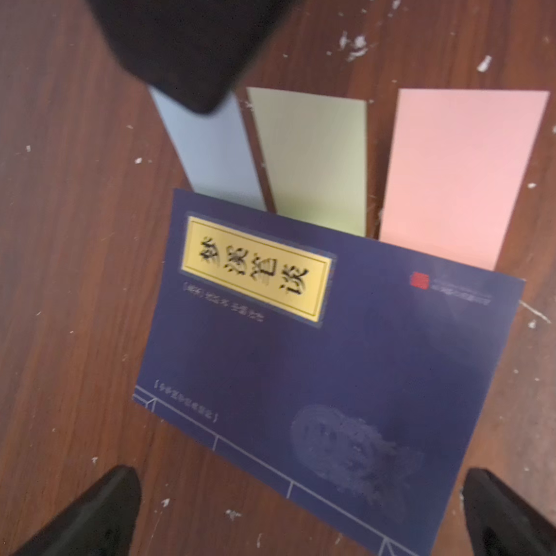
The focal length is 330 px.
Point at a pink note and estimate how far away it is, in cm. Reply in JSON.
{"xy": [464, 134], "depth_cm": 15.2}
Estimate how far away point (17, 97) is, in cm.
29.0
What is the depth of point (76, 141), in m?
0.256
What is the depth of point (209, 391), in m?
0.189
